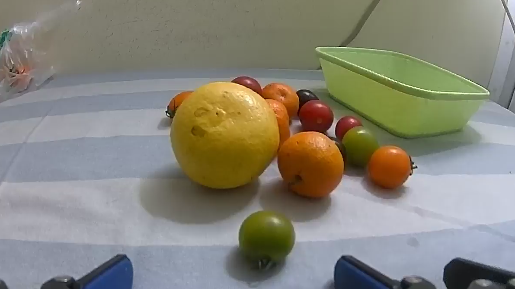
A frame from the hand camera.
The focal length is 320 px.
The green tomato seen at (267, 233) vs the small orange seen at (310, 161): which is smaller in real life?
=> green tomato
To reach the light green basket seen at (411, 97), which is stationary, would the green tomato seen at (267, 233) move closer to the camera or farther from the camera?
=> farther
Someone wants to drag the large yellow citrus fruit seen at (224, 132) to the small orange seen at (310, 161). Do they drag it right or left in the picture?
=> right
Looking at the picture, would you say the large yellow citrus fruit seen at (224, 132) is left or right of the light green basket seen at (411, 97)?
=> left
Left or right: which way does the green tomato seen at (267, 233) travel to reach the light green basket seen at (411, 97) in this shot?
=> right
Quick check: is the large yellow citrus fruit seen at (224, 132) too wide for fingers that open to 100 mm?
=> No.
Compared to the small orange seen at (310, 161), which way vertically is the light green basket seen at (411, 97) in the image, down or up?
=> up
